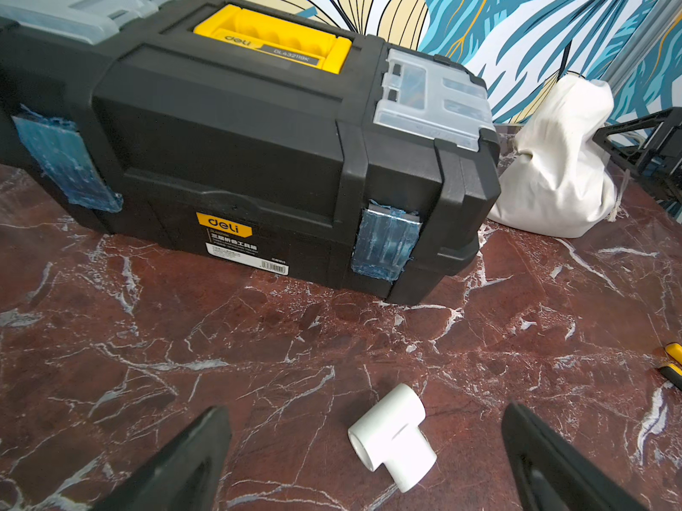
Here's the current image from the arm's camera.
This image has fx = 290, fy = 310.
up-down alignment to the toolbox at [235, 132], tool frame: 7.0 cm up.
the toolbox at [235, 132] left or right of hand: Left.
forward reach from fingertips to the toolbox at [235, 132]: 14.3 cm.
